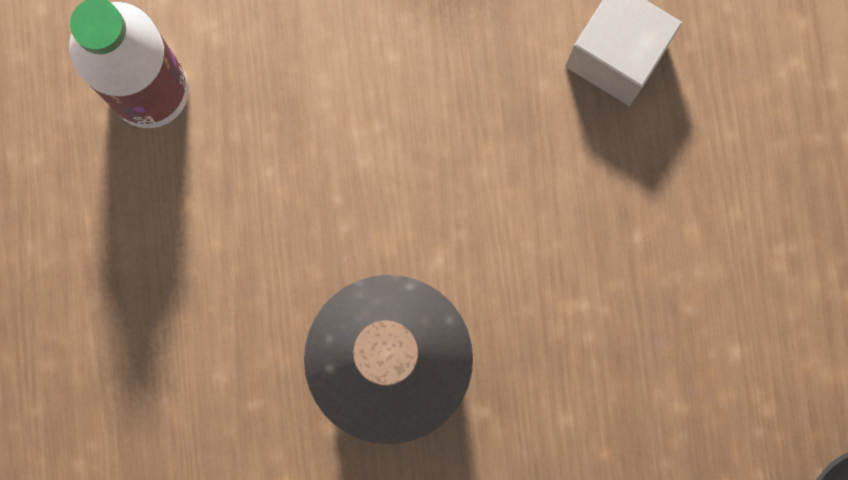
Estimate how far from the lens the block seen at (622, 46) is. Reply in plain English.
It's 982 millimeters away.

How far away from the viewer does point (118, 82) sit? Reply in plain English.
Approximately 910 millimeters.

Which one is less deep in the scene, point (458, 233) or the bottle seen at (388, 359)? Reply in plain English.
That would be the bottle seen at (388, 359).

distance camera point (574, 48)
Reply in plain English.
Close to 988 millimeters.

